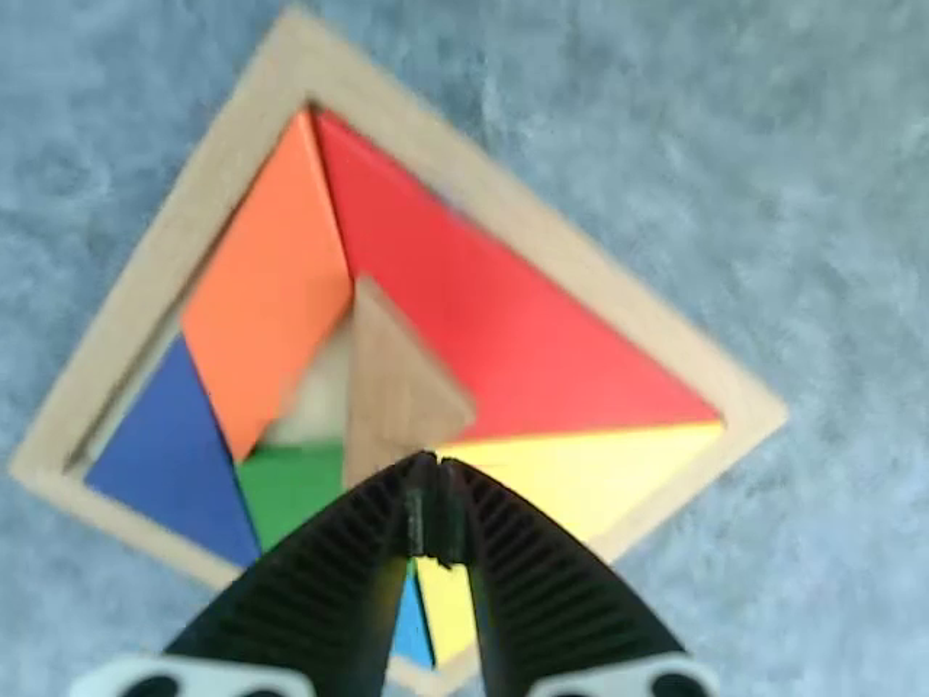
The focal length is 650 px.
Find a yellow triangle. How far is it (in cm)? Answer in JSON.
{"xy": [585, 478], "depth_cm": 14.1}
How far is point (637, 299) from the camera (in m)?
0.124
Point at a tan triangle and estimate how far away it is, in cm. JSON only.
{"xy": [408, 405], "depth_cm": 13.0}
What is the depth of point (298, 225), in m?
0.117
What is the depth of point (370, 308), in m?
0.122
